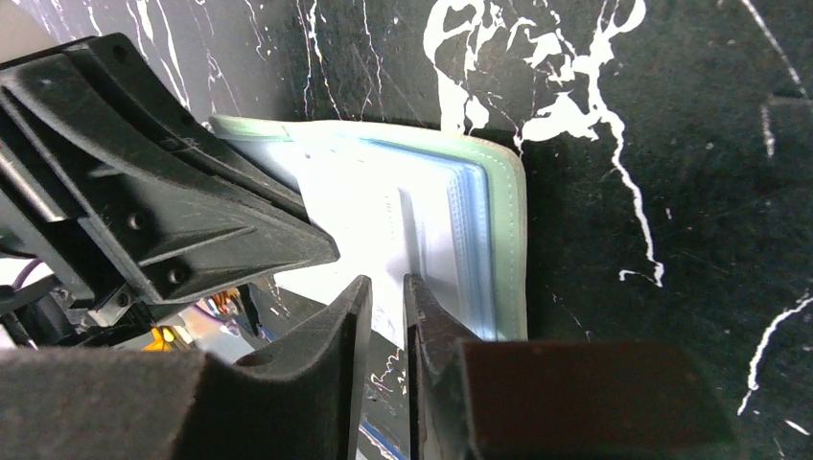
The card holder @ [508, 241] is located 50 millimetres from the end effector's fingertips.
